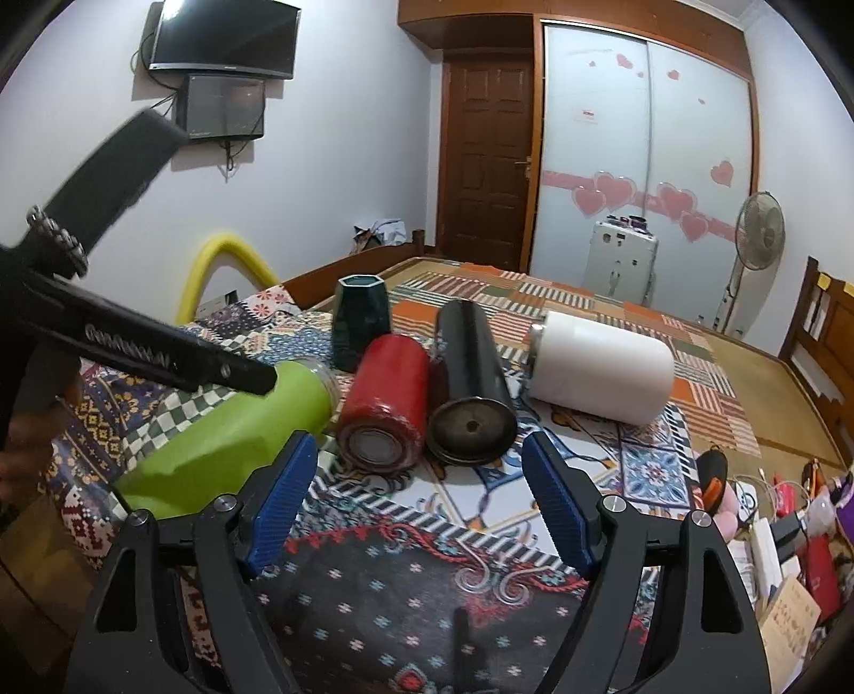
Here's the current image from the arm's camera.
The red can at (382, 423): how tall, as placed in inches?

2.3 in

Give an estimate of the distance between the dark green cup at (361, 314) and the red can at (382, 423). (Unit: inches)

6.0 in

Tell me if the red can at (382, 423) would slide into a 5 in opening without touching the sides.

yep

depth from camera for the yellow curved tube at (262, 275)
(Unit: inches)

55.8 in

